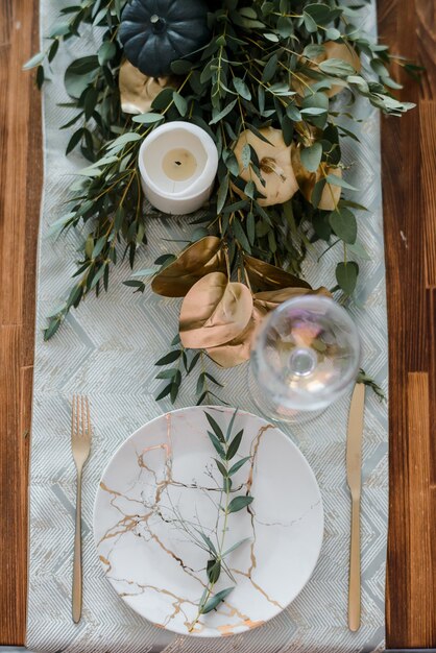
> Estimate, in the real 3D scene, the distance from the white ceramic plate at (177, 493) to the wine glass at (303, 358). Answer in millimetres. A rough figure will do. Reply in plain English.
My estimate is 176 mm.
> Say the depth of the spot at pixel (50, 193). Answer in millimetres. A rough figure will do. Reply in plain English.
About 1076 mm from the camera.
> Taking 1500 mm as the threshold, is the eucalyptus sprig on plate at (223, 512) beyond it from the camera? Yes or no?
No
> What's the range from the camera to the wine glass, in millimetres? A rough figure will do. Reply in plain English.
Around 958 mm.
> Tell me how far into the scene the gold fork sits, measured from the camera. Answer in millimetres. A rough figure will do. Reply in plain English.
It's about 1035 mm away.
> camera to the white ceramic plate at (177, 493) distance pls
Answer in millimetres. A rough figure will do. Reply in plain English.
1019 mm from the camera.
